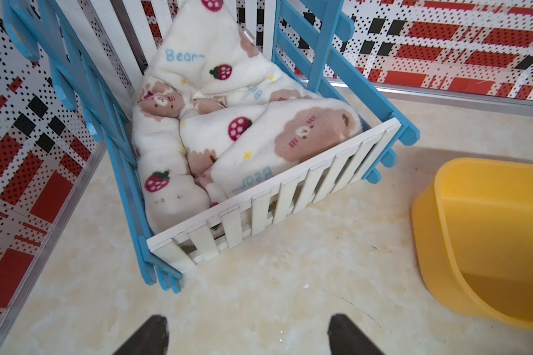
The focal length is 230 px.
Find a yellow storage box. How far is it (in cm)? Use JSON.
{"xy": [490, 209], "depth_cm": 29.8}
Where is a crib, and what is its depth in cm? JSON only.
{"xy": [170, 252], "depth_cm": 20.6}
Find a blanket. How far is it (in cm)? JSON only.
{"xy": [229, 122], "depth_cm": 27.9}
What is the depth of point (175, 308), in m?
0.261
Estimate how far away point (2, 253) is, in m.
0.295
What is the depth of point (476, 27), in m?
0.349
